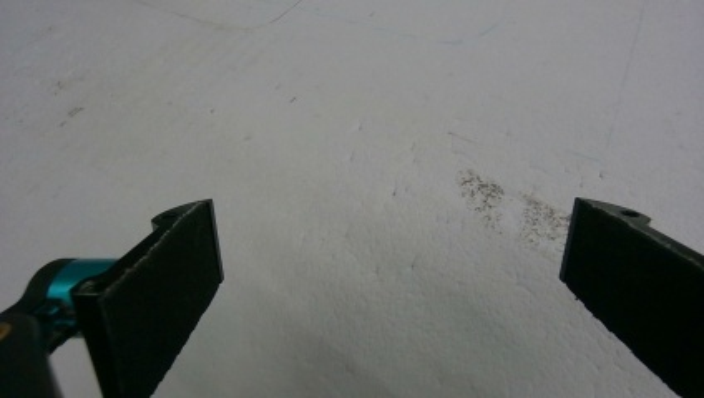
The bare white sheet @ <349, 166> is less than 7 centimetres from camera, true?
1. Yes
2. No

2

I'd like to know the distance between the bare white sheet @ <349, 166> and point <470, 327>.
1. 5.1 centimetres
2. 8.4 centimetres

2

What's the camera's distance to point <467, 183>?
1. 15.5 centimetres
2. 26.6 centimetres
3. 45.7 centimetres
4. 78.4 centimetres

1

